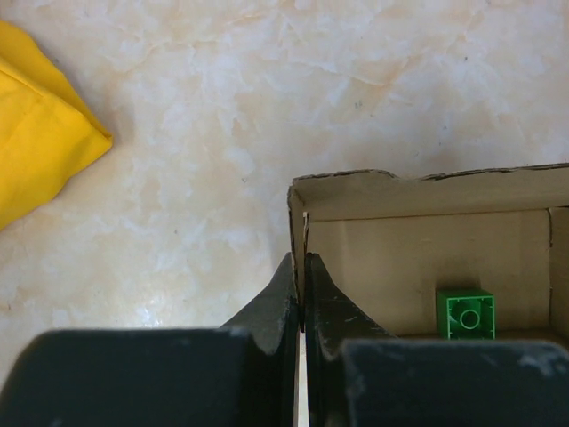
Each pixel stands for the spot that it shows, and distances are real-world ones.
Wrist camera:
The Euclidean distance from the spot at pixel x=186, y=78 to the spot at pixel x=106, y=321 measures 19.0 cm.
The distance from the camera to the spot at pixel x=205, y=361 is 3.2 cm.
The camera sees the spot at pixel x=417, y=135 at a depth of 27.8 cm.
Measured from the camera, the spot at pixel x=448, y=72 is 27.8 cm away.
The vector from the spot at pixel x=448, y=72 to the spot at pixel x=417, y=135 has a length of 5.3 cm.
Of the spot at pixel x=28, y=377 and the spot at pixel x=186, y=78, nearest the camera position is the spot at pixel x=28, y=377.
